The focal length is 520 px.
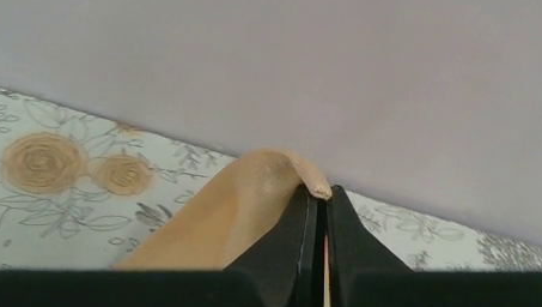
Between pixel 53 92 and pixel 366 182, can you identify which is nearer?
pixel 53 92

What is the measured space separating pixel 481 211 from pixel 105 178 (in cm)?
23.4

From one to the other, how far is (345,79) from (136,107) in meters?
0.121

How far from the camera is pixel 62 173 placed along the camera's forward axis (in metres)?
0.283

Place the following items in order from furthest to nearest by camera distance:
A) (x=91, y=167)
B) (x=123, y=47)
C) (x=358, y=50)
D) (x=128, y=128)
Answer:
(x=128, y=128) → (x=91, y=167) → (x=123, y=47) → (x=358, y=50)

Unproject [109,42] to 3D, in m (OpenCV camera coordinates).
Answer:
(-0.080, -0.056, 0.264)

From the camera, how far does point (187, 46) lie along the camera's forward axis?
0.846 feet

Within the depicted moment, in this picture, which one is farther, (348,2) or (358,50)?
(358,50)

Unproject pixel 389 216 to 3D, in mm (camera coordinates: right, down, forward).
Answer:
(76, 40, 325)

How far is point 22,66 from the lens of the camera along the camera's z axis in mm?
288

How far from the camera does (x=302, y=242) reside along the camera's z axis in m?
0.098

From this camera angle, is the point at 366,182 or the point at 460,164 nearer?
the point at 460,164

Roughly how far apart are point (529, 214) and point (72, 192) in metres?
0.279

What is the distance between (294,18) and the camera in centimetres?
23.4

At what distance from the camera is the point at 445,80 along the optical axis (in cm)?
24.9

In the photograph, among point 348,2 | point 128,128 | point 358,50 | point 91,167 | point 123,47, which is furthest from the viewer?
point 128,128

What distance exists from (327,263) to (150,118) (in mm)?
232

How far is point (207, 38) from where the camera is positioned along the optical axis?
252 millimetres

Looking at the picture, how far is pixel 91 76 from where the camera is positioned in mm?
286

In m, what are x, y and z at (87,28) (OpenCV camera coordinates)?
(-0.088, -0.061, 0.259)

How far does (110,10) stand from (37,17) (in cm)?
3.8

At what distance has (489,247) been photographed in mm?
332

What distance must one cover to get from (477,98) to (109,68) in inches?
7.63
